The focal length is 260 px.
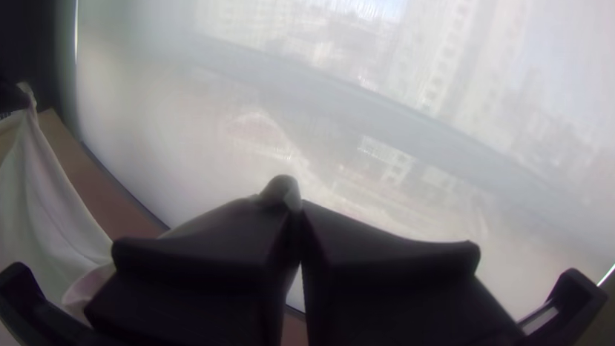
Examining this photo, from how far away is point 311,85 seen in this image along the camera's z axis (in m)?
0.350

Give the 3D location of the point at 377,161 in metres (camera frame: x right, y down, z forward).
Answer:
(0.103, -0.016, 0.368)

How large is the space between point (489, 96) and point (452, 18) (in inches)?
4.38

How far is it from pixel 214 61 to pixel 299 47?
155mm

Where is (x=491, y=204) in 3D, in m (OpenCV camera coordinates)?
(0.291, 0.061, 0.327)

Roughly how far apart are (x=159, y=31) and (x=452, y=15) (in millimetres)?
510

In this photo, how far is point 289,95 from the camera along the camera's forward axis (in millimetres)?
365

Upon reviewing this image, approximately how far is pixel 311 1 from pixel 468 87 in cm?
23.9

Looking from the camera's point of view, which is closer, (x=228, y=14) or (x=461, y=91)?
(x=461, y=91)

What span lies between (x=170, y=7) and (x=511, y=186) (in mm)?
671

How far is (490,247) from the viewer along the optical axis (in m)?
0.356

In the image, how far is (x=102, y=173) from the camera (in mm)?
346

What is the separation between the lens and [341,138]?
0.370 m

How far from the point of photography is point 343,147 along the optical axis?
1.229 ft

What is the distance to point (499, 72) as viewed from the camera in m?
0.238

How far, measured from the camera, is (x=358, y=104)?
0.342m

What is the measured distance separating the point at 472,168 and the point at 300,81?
28.7cm

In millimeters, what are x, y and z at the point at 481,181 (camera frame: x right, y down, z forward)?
(262, 22, 320)

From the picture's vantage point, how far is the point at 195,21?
0.358m

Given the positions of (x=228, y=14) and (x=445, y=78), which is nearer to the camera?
(x=445, y=78)
